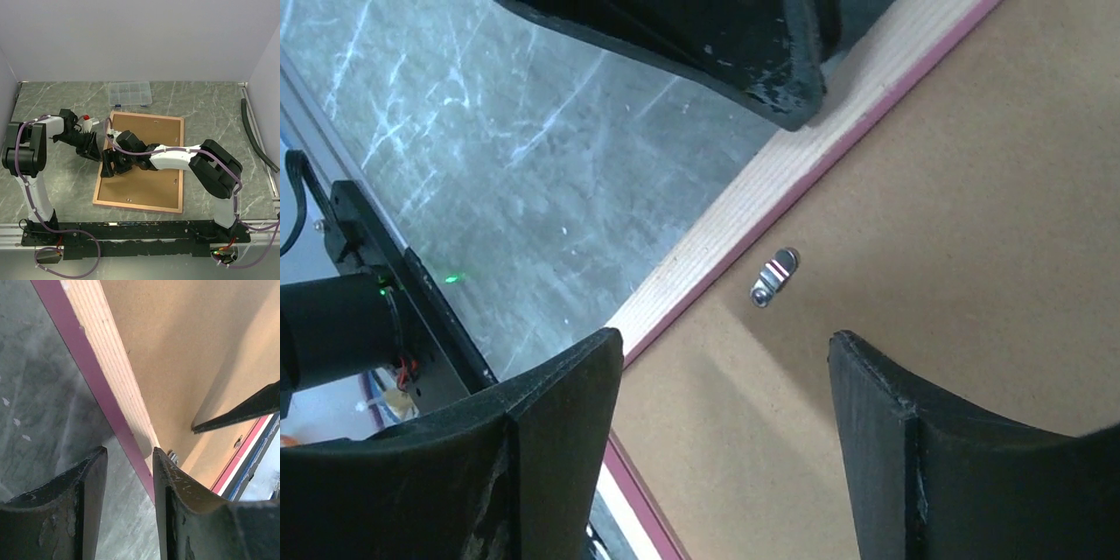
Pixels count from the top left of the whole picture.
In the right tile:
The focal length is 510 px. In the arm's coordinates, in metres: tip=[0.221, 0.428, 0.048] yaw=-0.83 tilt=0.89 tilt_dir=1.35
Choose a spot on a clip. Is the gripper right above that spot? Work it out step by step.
Clip: pixel (775, 276)
Going straight down, the gripper lands at: (767, 324)
Gap right in the image ≈ 0.004 m
Gap up in the image ≈ 0.016 m
Image right, in the arm's axes = (cos(yaw), sin(yaw)) = (cos(-0.83), sin(-0.83)) = (0.675, -0.738)
Image up, in the arm's axes = (-sin(yaw), cos(yaw)) = (0.738, 0.675)
Move = gap right × image right + gap up × image up = 0.004 × (0.675, -0.738) + 0.016 × (0.738, 0.675) = (0.015, 0.008) m
Target = tip + move = (0.221, 0.428) + (0.015, 0.008) = (0.236, 0.436) m
Length of the move = √(0.015² + 0.008²) = 0.017 m
Lined up (within 0.02 m)? 0.017 < 0.02, so yes
